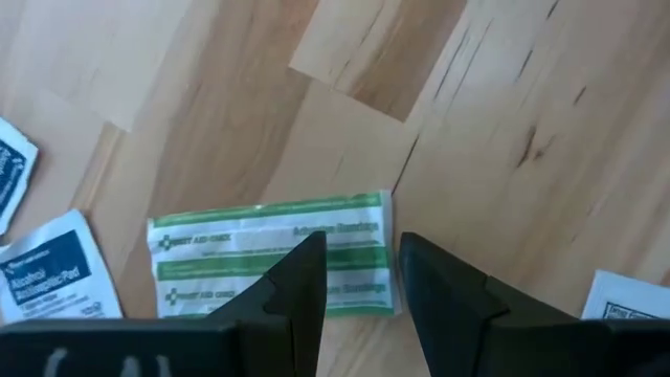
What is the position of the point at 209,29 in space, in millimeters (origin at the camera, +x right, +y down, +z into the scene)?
(-45, -56, 118)

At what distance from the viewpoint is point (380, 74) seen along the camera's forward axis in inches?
4.30

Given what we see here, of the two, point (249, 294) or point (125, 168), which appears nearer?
point (249, 294)

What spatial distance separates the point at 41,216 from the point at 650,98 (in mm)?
212

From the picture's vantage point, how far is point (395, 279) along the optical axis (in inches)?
4.33

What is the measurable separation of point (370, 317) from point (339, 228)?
0.03 m

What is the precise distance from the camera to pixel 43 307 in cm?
13.1

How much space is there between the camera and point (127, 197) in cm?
12.5

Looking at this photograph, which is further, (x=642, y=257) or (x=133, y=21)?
(x=133, y=21)

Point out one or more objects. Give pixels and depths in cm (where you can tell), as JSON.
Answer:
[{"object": "green-striped strip packet", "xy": [274, 254]}, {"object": "wood table", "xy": [503, 125], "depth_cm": 10.4}]

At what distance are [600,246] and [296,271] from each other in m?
0.09

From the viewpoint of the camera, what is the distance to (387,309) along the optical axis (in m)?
0.11

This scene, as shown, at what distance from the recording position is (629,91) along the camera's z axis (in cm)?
9.8

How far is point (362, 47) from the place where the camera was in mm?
110

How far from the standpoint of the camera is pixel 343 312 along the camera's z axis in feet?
0.37

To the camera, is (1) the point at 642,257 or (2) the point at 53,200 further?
(2) the point at 53,200

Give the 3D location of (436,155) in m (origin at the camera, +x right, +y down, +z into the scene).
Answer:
(0.031, -0.011, 0.107)
